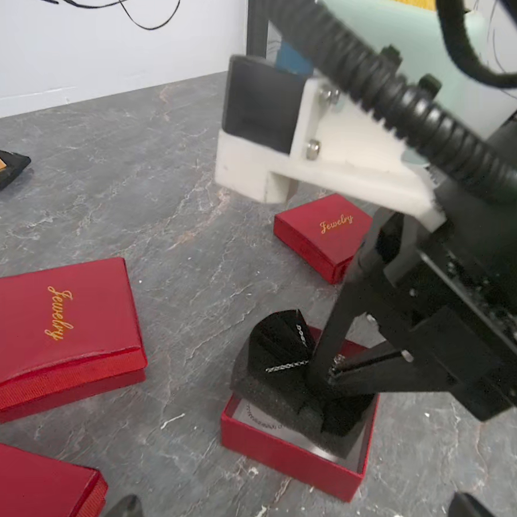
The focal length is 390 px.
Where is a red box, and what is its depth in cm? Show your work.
Position in the image: (53, 332)
Edge pixels: (32, 272), (61, 404)
Span in the image = sqrt((61 - 32)^2 + (404 - 272)^2) = 135 px
Actual span: about 8.5 cm
Distance = focal length * actual span / span in the image = 390 * 8.5 / 135 = 24.6 cm
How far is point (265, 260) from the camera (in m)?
0.352
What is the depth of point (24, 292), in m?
0.243
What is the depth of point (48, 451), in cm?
21.5
